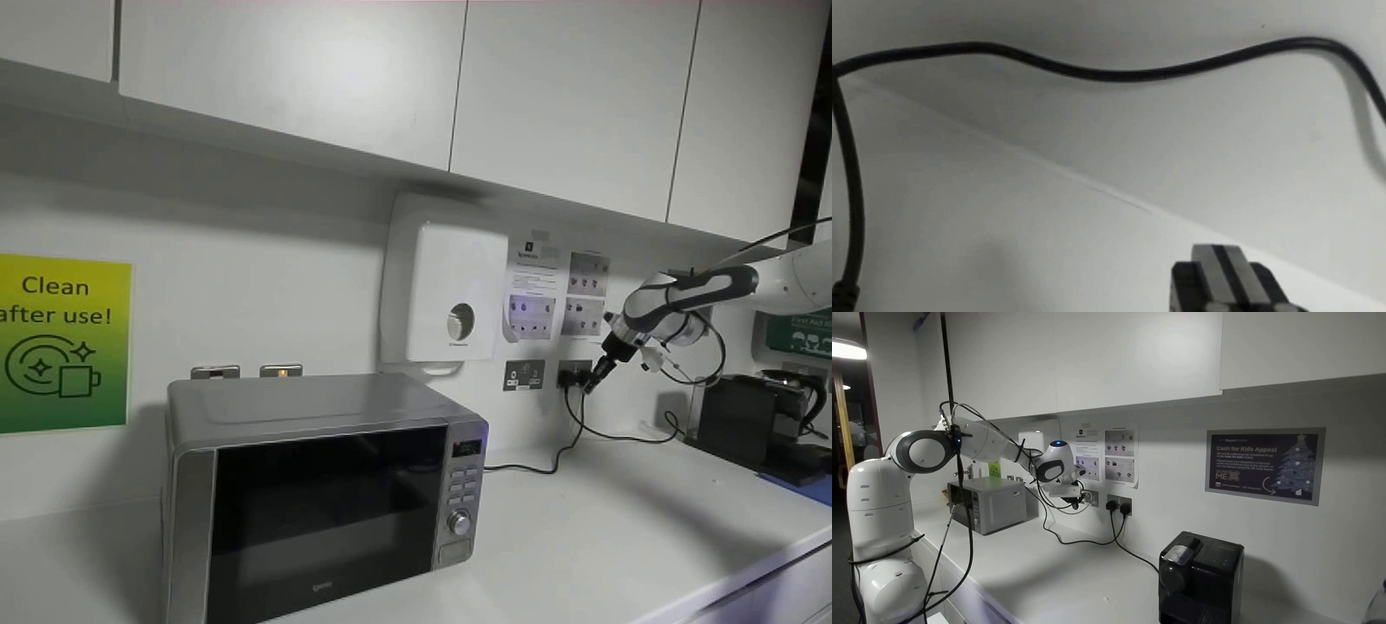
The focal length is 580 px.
- Compare the spot at <1148, 175> with the spot at <885, 137>: which one is closer to the camera?
= spot at <885, 137>
- Compare the spot at <1097, 206> with the white wall @ <1045, 283>: which one is closer to the camera?
= white wall @ <1045, 283>
- The spot at <985, 173> — depth? In m, please. Leave out the unit.
= 0.370
- Tell me how far into the scene the spot at <1025, 236> sits, measured from the camera. In m, please. Leave out the unit.
= 0.352
- Could you estimate how far the spot at <1248, 151> is from the camera? In m, please. Leave out the unit.
= 0.390
- I want to know how far the spot at <1228, 79> is from the camera. In m, please. Leave out the unit.
= 0.356
- How much is the distance from the white wall @ <1045, 283> to the spot at <1228, 79>? In m, please. Leave out the unit.
= 0.164
